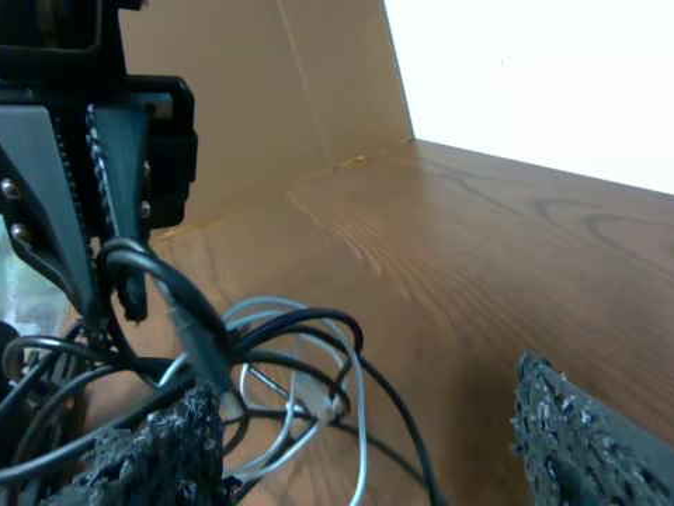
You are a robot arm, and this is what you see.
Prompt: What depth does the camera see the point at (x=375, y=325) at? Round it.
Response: 19 in

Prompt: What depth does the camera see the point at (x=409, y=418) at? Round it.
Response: 14 in

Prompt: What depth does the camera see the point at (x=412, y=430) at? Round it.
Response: 14 in

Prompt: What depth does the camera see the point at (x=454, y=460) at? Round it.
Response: 13 in

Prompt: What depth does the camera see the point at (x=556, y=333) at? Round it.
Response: 16 in

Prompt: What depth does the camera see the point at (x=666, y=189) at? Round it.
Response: 21 in

